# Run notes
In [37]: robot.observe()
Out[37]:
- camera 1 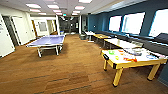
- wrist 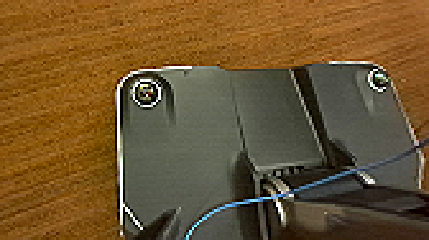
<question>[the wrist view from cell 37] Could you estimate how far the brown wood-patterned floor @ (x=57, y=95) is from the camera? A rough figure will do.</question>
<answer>Approx. 66 cm</answer>
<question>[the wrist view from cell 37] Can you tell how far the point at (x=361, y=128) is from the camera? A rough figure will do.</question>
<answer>Approx. 53 cm</answer>
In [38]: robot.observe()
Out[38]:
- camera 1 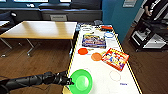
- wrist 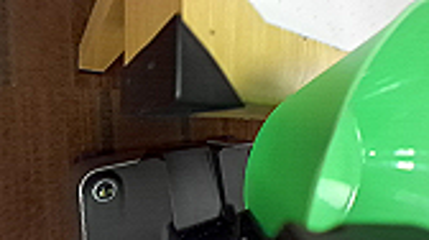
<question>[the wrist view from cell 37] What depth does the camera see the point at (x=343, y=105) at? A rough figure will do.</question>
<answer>Approx. 54 cm</answer>
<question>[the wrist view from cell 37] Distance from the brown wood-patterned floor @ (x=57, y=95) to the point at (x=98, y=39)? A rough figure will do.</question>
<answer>Approx. 20 cm</answer>
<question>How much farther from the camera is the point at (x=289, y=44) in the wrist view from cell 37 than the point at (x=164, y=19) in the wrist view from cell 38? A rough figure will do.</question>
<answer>51 cm</answer>
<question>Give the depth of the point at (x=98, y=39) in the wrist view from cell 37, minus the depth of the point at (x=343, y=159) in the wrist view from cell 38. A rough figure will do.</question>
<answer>43 cm</answer>
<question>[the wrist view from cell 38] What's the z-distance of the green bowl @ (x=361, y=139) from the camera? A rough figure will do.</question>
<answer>Approx. 20 cm</answer>
